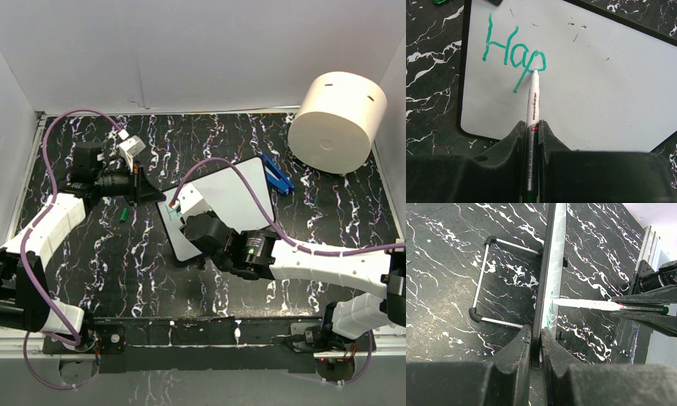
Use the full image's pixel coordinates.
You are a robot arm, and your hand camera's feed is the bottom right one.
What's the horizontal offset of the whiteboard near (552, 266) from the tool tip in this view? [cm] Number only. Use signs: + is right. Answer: +1.4
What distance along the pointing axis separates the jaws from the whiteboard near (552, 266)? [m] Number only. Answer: 0.045
